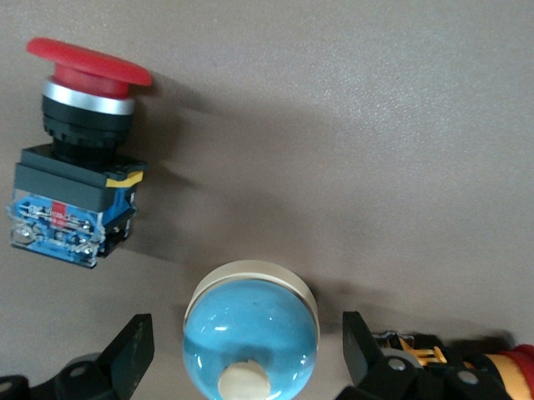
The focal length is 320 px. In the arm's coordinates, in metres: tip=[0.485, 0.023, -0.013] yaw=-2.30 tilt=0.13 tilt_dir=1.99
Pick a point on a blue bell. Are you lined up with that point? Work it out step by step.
Blue bell: pixel (250, 333)
Going straight down, the gripper lands at: (247, 318)
Offset right in the image ≈ 0.006 m
Offset up in the image ≈ 0.017 m, ignoring height (the point only appears below the landing spot because of the viewpoint)
Image right, in the arm's axes = (cos(yaw), sin(yaw)) = (cos(-2.30), sin(-2.30)) = (-0.666, -0.746)
Image up, in the arm's axes = (-sin(yaw), cos(yaw)) = (0.746, -0.666)
Move = offset right × image right + offset up × image up = 0.006 × (-0.666, -0.746) + 0.017 × (0.746, -0.666) = (0.009, -0.016) m
New position = tip + move = (0.485, 0.023) + (0.009, -0.016) = (0.494, 0.007) m
Distance to move = √(0.009² + (-0.016)²) = 0.018 m
Lined up (within 0.02 m)? 0.018 < 0.02, so yes
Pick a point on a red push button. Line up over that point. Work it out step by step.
Red push button: pixel (79, 158)
Going straight down, the gripper lands at: (247, 318)
Offset right in the image ≈ -0.055 m
Offset up in the image ≈ 0.085 m
Image right, in the arm's axes = (cos(yaw), sin(yaw)) = (cos(-2.30), sin(-2.30)) = (-0.666, -0.746)
Image up, in the arm's axes = (-sin(yaw), cos(yaw)) = (0.746, -0.666)
Move = offset right × image right + offset up × image up = -0.055 × (-0.666, -0.746) + 0.085 × (0.746, -0.666) = (0.100, -0.016) m
New position = tip + move = (0.485, 0.023) + (0.100, -0.016) = (0.585, 0.007) m
Distance to move = √(0.100² + (-0.016)²) = 0.101 m
Already lined up (within 0.02 m)? 0.101 ≥ 0.02, so no
